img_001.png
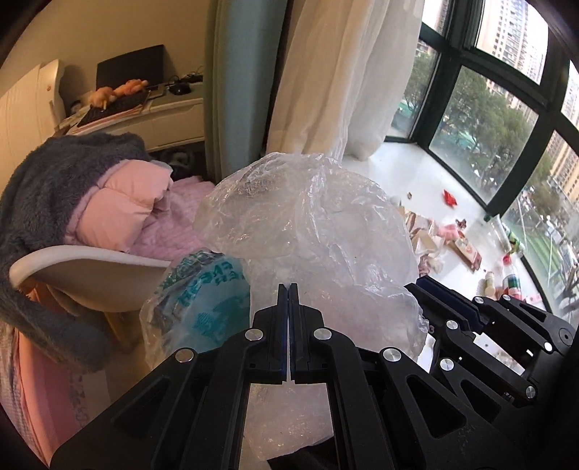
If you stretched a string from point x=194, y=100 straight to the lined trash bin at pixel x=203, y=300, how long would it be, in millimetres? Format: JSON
{"value_mm": 557}
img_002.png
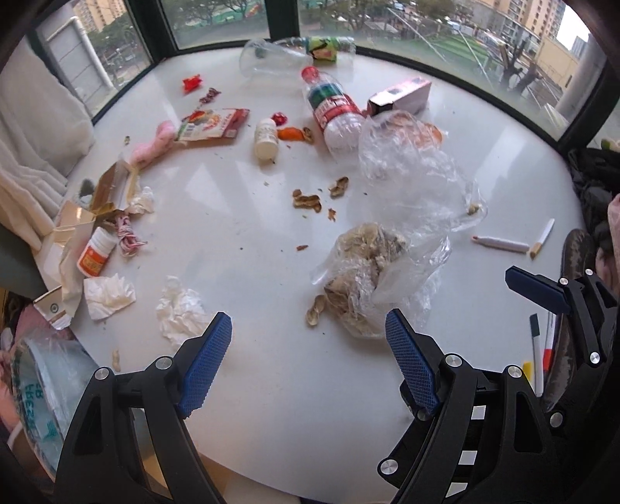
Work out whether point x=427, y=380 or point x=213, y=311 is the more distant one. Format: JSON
{"value": "point x=213, y=311"}
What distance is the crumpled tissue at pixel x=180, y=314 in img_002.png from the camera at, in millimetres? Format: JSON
{"value_mm": 224}
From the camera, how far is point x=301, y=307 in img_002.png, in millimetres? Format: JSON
{"value_mm": 234}
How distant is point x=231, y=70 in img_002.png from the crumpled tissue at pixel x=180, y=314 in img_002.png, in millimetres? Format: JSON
{"value_mm": 534}
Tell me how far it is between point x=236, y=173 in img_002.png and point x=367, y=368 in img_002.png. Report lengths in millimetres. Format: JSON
{"value_mm": 284}
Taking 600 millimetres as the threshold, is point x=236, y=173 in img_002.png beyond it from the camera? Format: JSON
{"value": false}
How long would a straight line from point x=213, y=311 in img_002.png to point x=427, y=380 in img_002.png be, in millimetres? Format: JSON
{"value_mm": 221}
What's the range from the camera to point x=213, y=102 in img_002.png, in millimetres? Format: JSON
{"value_mm": 372}
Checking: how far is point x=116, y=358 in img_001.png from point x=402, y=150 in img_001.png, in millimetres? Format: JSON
{"value_mm": 1480}
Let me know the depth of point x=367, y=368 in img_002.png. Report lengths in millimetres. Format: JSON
{"value_mm": 209}
